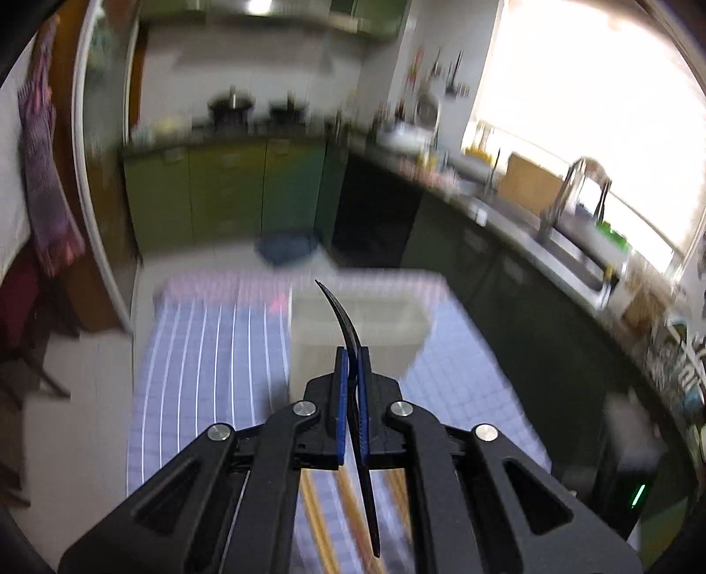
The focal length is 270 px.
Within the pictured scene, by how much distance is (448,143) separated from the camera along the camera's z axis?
1.428 metres

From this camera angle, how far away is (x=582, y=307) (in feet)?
1.823

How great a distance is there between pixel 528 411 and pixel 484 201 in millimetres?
860

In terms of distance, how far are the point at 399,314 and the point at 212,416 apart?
26.8 cm

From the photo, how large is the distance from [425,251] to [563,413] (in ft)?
2.744

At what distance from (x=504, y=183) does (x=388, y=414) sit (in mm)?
1449

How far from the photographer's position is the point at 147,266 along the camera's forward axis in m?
1.443

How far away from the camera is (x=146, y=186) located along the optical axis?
44.71 inches

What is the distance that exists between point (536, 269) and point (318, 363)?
2.423ft

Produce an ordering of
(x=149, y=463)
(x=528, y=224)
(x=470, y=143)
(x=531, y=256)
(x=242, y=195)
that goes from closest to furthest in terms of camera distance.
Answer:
1. (x=149, y=463)
2. (x=531, y=256)
3. (x=528, y=224)
4. (x=470, y=143)
5. (x=242, y=195)

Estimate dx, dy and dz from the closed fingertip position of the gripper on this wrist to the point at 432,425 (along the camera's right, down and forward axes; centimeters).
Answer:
(2.1, 0.0, -6.9)

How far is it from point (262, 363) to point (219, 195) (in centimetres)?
143.9

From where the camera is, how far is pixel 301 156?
154.7 centimetres

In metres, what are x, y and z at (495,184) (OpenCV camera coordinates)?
(0.751, -0.541, 1.189)

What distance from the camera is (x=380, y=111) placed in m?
1.646

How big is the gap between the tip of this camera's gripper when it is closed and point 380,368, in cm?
16.7

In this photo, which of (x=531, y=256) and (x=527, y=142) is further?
(x=527, y=142)

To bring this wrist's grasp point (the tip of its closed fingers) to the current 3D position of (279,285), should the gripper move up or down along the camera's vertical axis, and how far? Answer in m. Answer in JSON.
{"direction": "up", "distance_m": 0.043}

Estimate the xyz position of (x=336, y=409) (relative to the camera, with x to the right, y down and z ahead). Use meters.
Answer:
(-0.004, 0.035, 0.073)

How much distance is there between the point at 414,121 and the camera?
1.506 m

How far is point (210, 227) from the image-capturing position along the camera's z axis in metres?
1.551

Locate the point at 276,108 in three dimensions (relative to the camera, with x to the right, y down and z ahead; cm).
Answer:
(-48.9, -118.8, 145.0)

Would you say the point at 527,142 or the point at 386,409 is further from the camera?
the point at 527,142

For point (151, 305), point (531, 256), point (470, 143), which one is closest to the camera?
point (531, 256)

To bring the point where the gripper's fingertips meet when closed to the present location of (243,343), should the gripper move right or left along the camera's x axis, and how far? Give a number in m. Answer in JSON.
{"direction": "left", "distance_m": 0.162}

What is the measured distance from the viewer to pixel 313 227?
1999 mm

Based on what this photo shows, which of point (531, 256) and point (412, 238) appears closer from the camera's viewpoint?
point (531, 256)
